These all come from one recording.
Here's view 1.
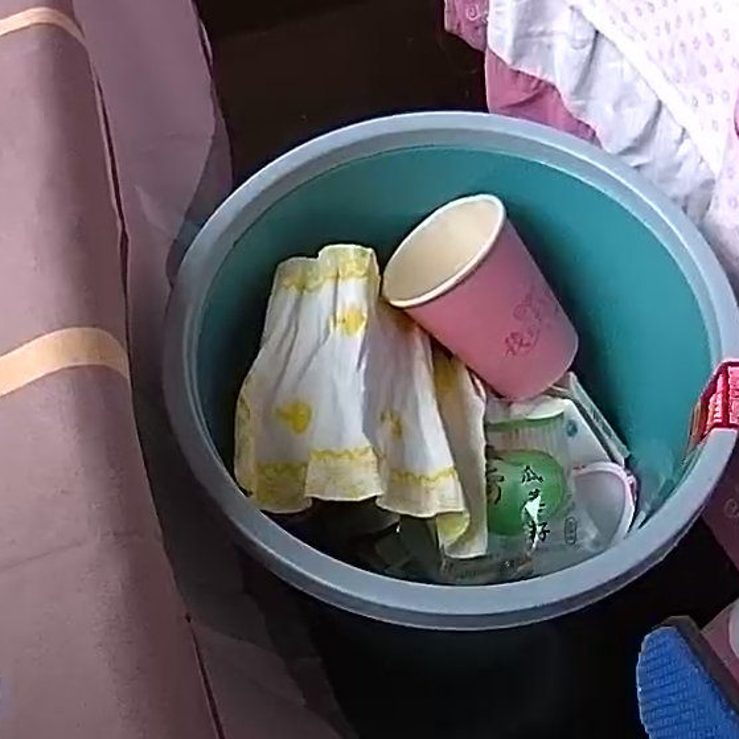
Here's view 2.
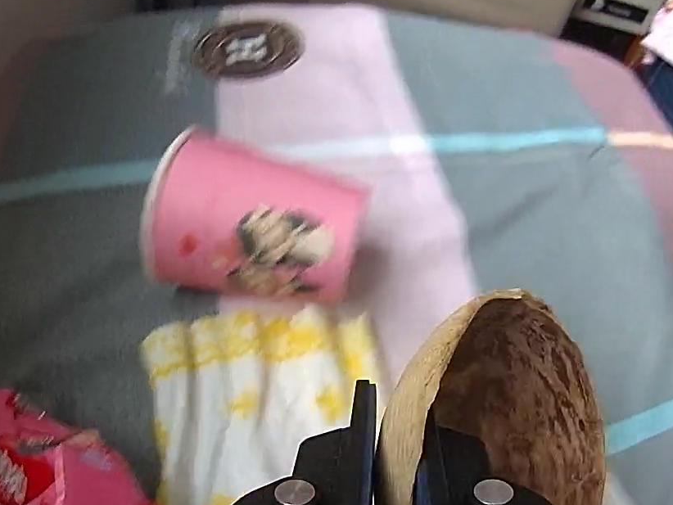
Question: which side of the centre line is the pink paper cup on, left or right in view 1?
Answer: right

